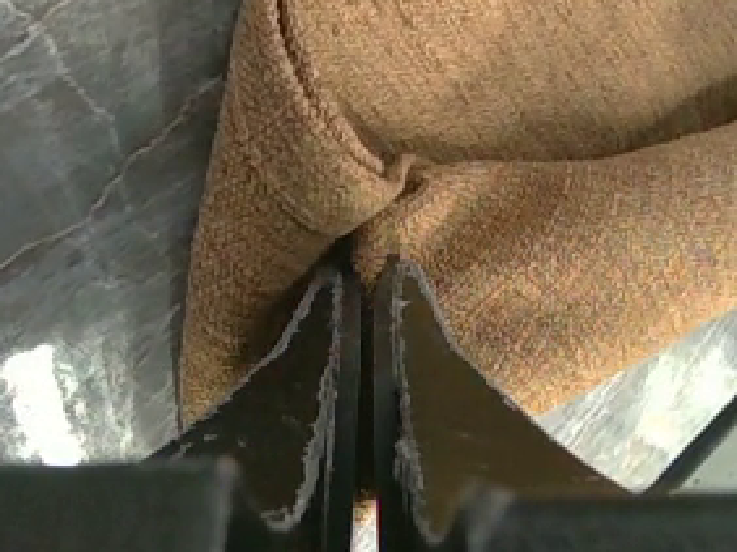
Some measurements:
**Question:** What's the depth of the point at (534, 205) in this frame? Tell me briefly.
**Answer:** About 16.7 cm from the camera.

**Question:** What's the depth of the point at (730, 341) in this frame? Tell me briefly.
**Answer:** About 34.1 cm from the camera.

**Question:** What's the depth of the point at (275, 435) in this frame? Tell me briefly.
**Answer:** About 8.6 cm from the camera.

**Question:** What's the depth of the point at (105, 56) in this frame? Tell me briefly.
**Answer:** About 11.2 cm from the camera.

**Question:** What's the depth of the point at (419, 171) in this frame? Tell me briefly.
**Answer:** About 15.6 cm from the camera.

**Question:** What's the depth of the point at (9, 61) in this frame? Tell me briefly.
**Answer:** About 10.4 cm from the camera.

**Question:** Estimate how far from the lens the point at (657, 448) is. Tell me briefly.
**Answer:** About 33.7 cm from the camera.

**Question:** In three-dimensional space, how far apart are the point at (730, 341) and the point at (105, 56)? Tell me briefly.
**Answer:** roughly 27.7 cm

